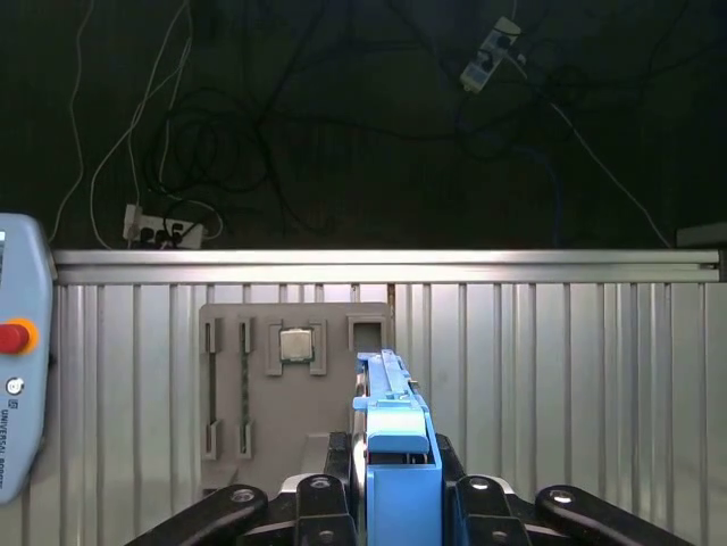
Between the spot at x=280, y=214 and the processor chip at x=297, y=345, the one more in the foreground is the processor chip at x=297, y=345.
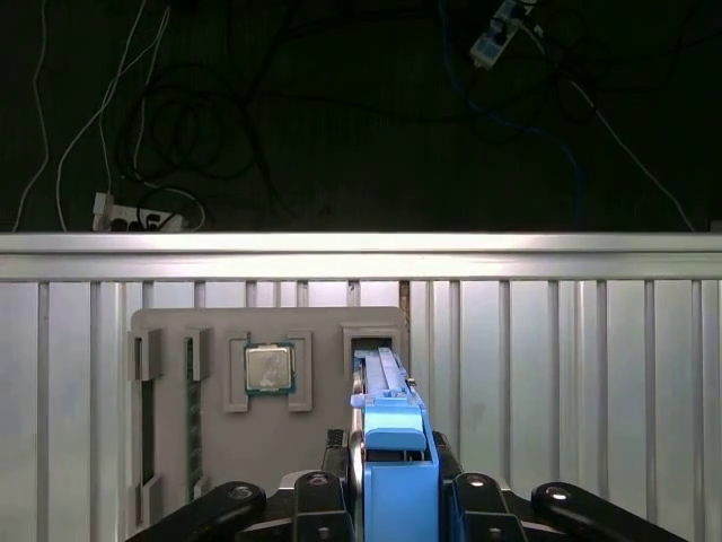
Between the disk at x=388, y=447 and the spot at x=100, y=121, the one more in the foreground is the disk at x=388, y=447.
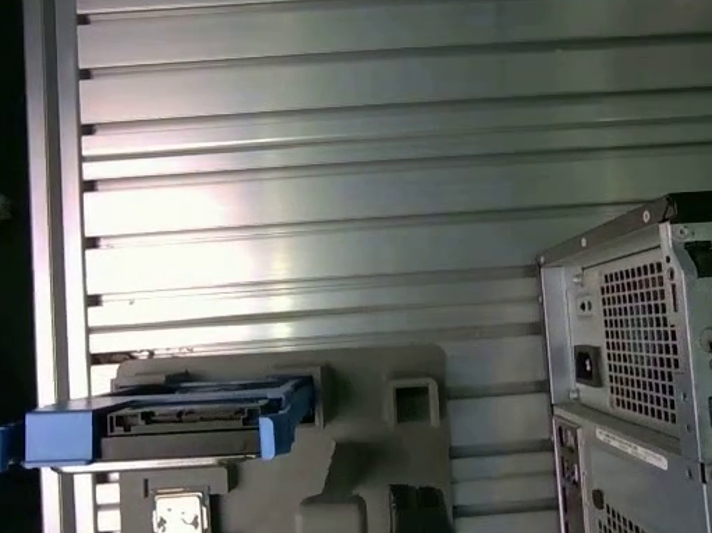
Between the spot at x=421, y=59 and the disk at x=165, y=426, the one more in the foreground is the disk at x=165, y=426.
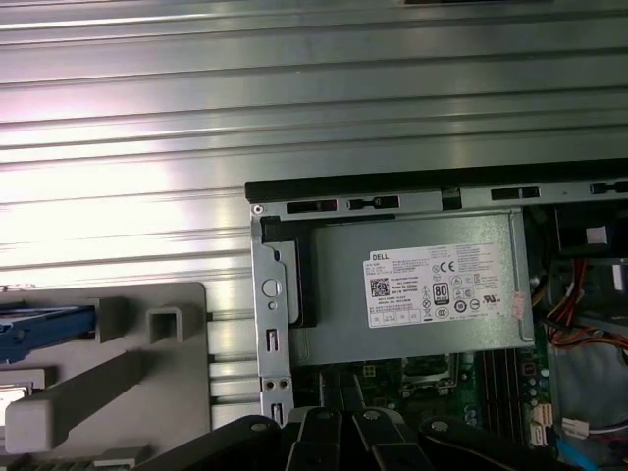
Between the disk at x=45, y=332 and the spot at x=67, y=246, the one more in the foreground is the disk at x=45, y=332.
